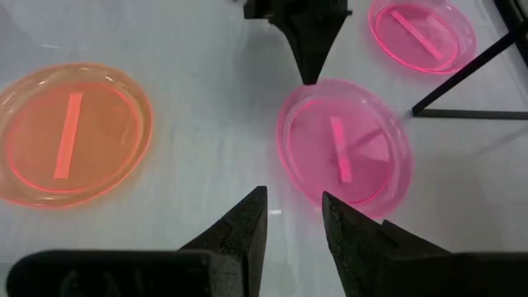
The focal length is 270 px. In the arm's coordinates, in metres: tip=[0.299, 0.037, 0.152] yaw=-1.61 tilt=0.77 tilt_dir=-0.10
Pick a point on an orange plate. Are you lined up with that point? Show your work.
Orange plate: at (76, 111)
Where the gripper would land if lowered straight down: (267, 236)
Gap right in the image ≈ -0.202 m
Gap up in the image ≈ 0.122 m
Image right, in the arm's axes = (cos(yaw), sin(yaw)) = (cos(-1.61), sin(-1.61)) = (-0.039, -0.999)
Image up, in the arm's axes = (-sin(yaw), cos(yaw)) = (0.999, -0.039)
Move = gap right × image right + gap up × image up = -0.202 × (-0.039, -0.999) + 0.122 × (0.999, -0.039) = (0.130, 0.197) m
Goal = tip + move = (0.299, 0.037) + (0.130, 0.197) = (0.429, 0.234) m
Distance to move = √(0.130² + 0.197²) = 0.236 m
Lined up (within 0.02 m)? 0.236 ≥ 0.02, so no
